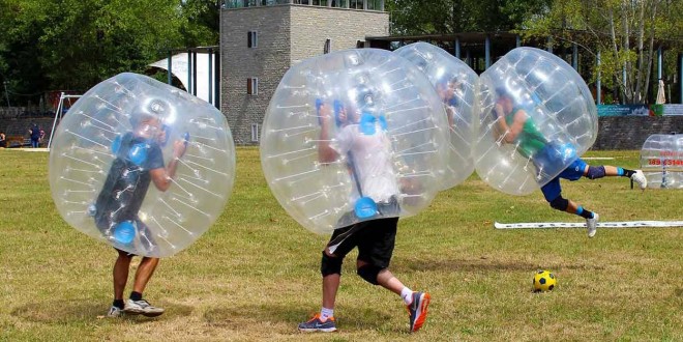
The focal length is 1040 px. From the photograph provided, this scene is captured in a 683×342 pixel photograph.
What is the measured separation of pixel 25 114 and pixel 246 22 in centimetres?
1689

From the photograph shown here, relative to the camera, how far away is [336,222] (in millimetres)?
7551

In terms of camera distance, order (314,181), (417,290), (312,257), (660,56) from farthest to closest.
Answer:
(660,56)
(312,257)
(417,290)
(314,181)

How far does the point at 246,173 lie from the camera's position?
28.0 metres

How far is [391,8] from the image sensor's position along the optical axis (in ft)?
246

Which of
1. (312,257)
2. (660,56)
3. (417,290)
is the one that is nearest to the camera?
(417,290)

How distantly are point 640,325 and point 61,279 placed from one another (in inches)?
218

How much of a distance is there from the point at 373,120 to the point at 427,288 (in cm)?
260

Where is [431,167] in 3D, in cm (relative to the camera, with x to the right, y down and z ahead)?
(66, -3, 768)

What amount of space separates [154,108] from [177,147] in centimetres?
36

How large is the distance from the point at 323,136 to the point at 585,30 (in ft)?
152

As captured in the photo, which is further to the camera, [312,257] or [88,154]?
[312,257]

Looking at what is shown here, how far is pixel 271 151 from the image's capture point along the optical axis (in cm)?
774

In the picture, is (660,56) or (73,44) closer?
(660,56)

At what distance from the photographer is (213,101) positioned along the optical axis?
6662 centimetres

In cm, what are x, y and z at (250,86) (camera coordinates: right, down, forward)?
(-531, -495, 6072)

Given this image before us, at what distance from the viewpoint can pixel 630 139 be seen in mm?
45219

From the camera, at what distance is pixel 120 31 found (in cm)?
6906

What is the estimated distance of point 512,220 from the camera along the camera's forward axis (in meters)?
15.6

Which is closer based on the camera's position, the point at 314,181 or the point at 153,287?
the point at 314,181

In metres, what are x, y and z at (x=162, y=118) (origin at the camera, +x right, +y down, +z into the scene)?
(-1.34, -0.39, 7.77)

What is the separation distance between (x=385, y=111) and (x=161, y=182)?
1.74m

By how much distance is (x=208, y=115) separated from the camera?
8016 millimetres
